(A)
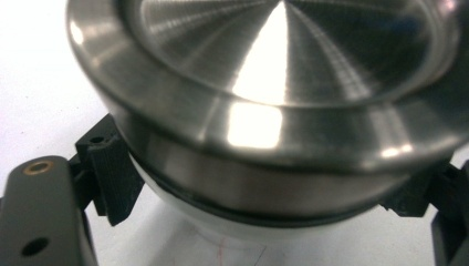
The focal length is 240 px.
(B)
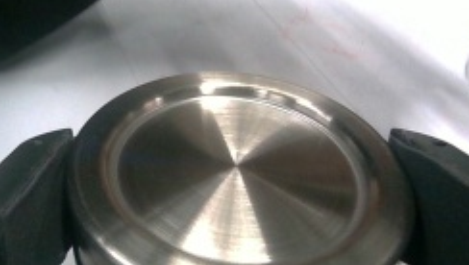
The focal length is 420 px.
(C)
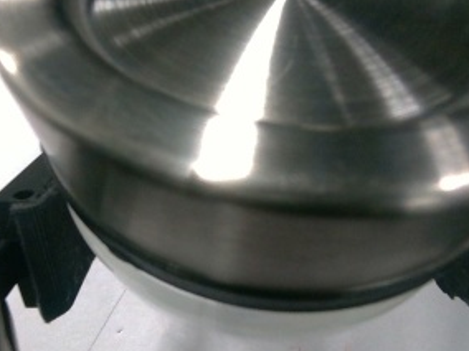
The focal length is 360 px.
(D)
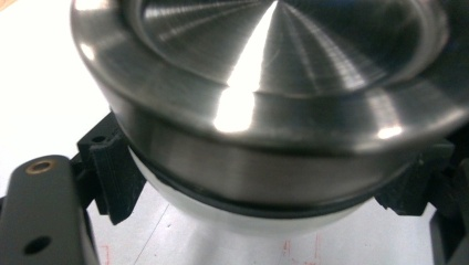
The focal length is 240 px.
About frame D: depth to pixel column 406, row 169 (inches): 3
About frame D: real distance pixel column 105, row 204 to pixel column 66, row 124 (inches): 7
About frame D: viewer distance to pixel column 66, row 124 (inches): 9
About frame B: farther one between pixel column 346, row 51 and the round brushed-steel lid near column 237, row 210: pixel column 346, row 51
